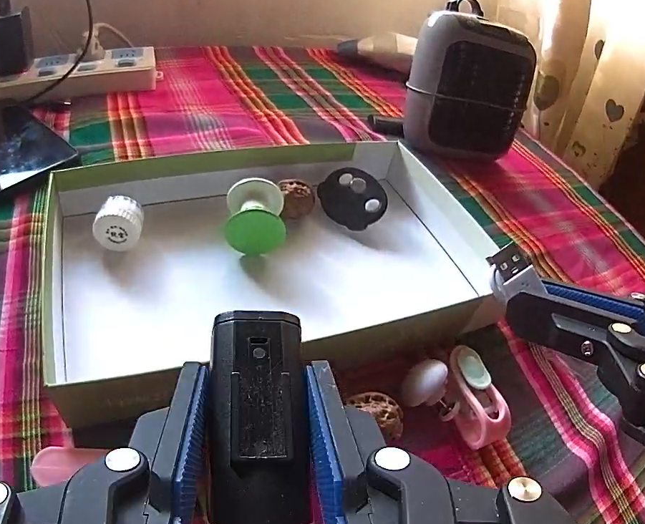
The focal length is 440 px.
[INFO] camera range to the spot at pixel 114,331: 19 cm.
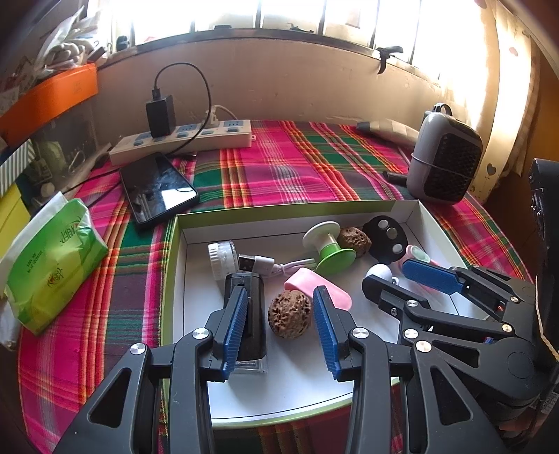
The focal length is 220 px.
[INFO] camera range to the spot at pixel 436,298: 16 cm.
